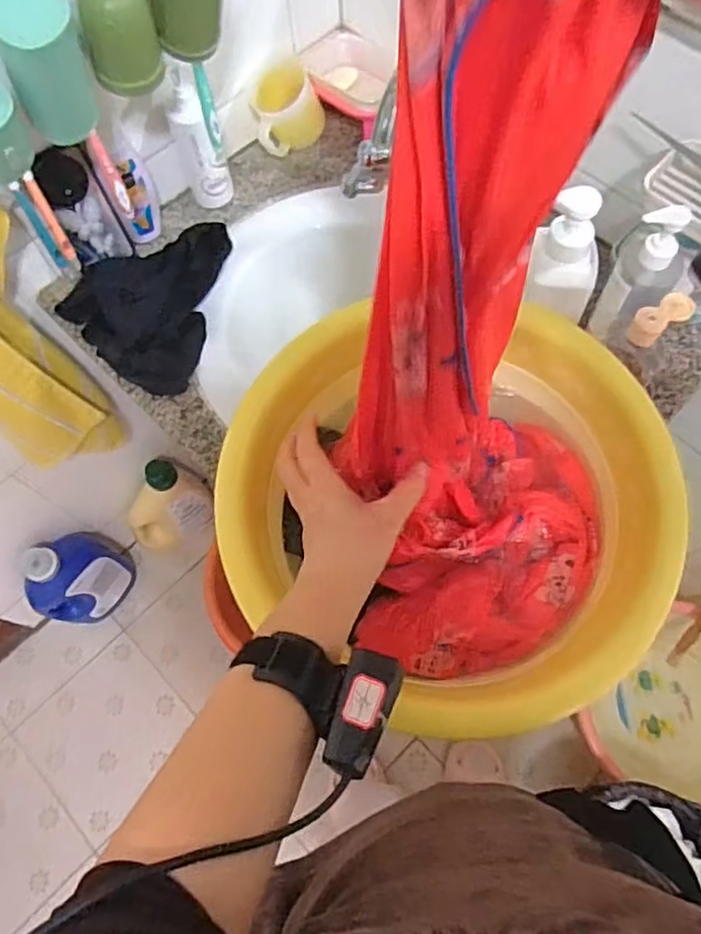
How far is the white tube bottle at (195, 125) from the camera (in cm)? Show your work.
Endpoints: (175, 59), (213, 210)
Physical span ≈ 19.4 cm
Apparent span = √((213 − 175)² + (210 − 59)²) = 156 px
Focal length ≈ 630 px
Distance from the camera = focal length × physical span ÷ apparent span = 630 × 19.4 ÷ 156 = 78.3 cm
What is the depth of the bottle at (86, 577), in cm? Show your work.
Endpoints: (22, 575), (136, 575)
Physical span ≈ 23.5 cm
Apparent span = 136 − 22 = 114 px
Distance from the camera = focal length × physical span ÷ apparent span = 630 × 23.5 ÷ 114 = 129.9 cm
